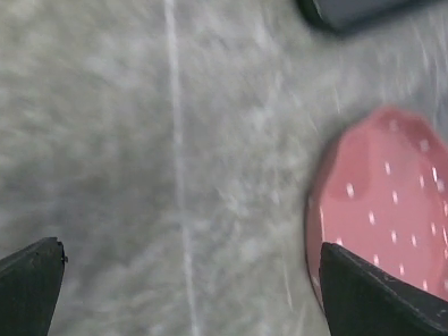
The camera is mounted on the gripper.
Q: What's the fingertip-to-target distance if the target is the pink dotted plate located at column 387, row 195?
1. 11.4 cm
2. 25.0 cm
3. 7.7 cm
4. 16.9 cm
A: 2
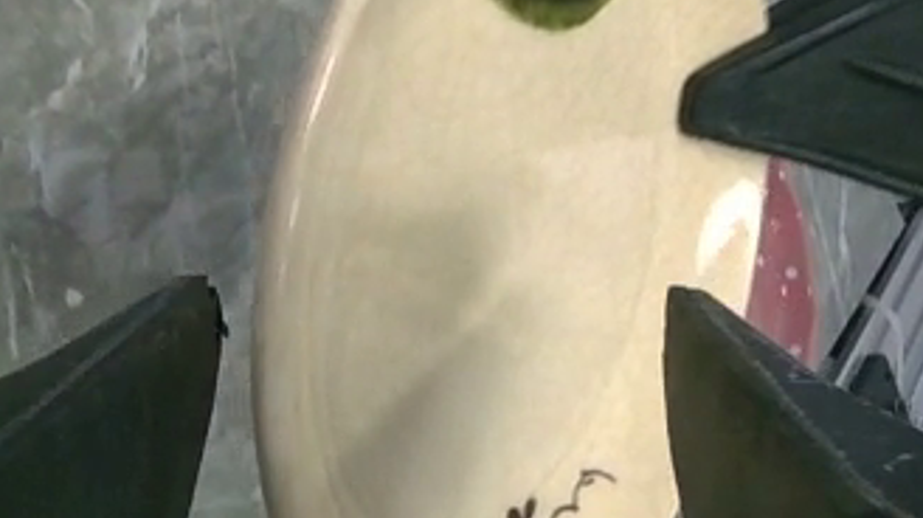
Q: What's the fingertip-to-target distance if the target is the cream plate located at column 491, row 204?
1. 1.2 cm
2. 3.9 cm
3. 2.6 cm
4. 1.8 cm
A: 2
